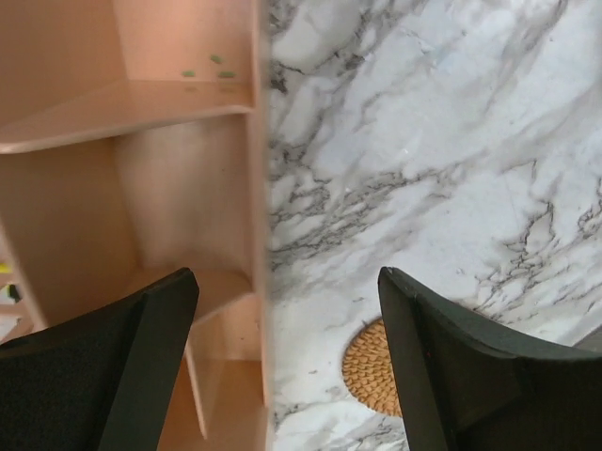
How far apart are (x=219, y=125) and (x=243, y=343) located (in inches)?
5.28

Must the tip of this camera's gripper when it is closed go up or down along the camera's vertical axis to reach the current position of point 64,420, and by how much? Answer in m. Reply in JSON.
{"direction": "down", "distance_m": 0.017}

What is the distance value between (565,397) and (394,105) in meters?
0.14

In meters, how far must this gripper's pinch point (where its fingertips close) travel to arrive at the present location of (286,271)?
0.06

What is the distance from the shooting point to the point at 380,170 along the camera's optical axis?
0.579 ft

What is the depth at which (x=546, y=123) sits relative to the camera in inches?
6.45

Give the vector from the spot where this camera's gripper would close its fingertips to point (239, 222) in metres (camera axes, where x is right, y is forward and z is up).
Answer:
(-0.024, 0.026, 0.022)

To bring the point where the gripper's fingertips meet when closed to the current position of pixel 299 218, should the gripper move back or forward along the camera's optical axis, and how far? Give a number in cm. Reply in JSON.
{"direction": "forward", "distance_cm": 4.2}

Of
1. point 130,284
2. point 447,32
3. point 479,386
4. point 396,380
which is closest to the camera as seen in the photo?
point 479,386

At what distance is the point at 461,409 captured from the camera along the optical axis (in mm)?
75

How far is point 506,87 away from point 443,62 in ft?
0.10

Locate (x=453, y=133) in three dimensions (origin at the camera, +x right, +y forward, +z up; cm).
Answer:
(6.8, 16.7, 4.4)

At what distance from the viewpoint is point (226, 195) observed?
0.560ft

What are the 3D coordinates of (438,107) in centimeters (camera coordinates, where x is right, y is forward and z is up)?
(5.9, 16.1, 5.4)

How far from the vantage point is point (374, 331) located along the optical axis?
0.23 m

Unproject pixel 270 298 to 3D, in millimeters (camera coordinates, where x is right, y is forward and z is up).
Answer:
(-20, 218, -40)

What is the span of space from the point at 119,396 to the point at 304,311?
0.14 metres

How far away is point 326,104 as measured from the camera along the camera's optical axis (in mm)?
161

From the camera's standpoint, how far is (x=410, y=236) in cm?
19.5

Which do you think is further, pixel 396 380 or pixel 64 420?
pixel 396 380

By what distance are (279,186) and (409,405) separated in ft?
0.37

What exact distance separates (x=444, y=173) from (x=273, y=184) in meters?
0.08

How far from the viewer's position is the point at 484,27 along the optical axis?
0.14 m

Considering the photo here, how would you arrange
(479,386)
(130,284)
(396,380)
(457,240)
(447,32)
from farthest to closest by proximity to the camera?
1. (457,240)
2. (130,284)
3. (447,32)
4. (396,380)
5. (479,386)

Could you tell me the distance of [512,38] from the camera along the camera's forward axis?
147mm

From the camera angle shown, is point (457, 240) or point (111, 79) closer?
point (111, 79)
